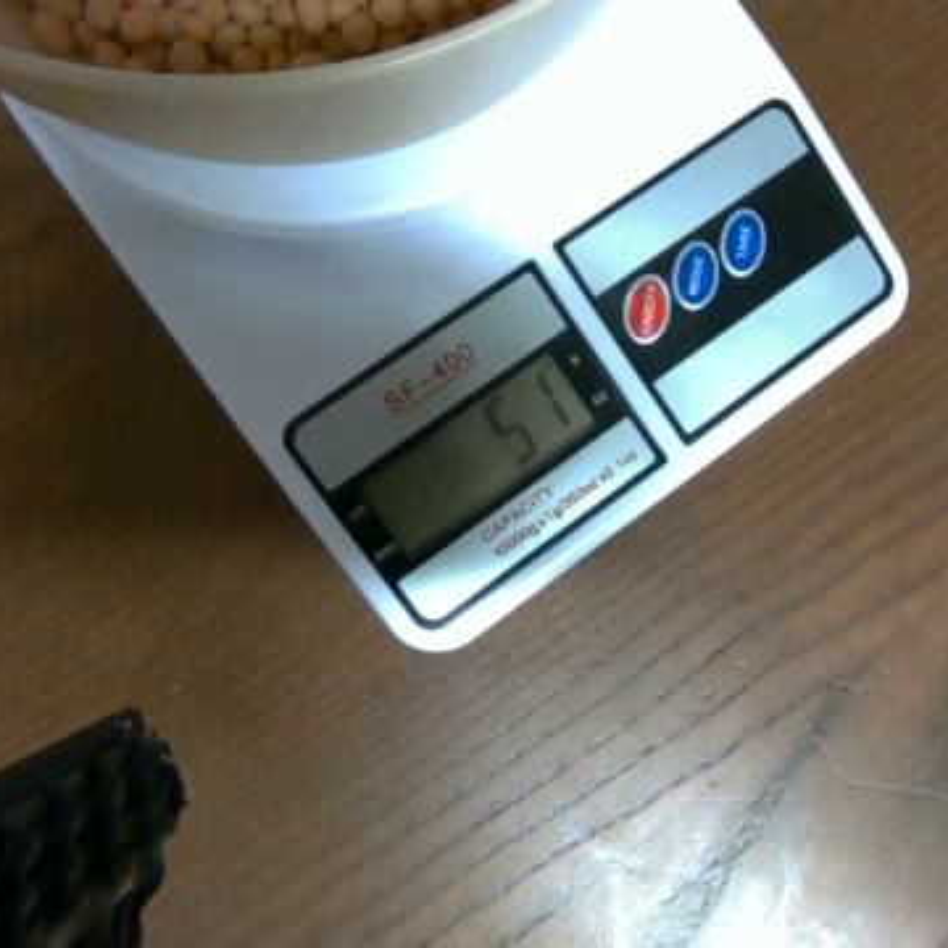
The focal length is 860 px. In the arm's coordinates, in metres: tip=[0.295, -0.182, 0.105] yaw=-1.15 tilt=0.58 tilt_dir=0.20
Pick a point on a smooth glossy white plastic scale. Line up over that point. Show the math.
Smooth glossy white plastic scale: pixel (496, 290)
Spot straight below the gripper: (510, 667)
Error right in the picture ≈ -0.005 m
Error up in the picture ≈ 0.086 m
Picture right, in the arm's axes = (cos(yaw), sin(yaw)) = (cos(-1.15), sin(-1.15)) = (0.408, -0.913)
Picture up, in the arm's axes = (-sin(yaw), cos(yaw)) = (0.913, 0.408)
Move = error right × picture right + error up × picture up = -0.005 × (0.408, -0.913) + 0.086 × (0.913, 0.408) = (0.076, 0.040) m
New position = tip + move = (0.295, -0.182) + (0.076, 0.040) = (0.371, -0.142) m
Length of the move = √(0.076² + 0.040²) = 0.086 m
Lined up before moving (within 0.02 m)? 0.086 ≥ 0.02, so no
